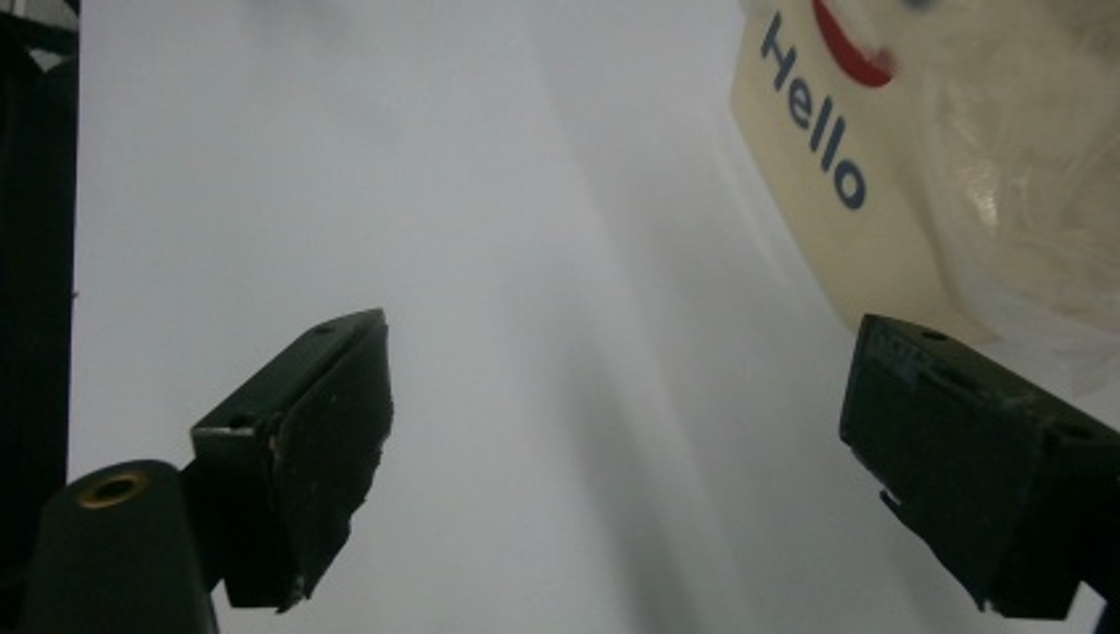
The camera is 19.6 cm above the table.
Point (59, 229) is 0.0 cm above the table.
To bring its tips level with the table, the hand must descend 8.9 cm.
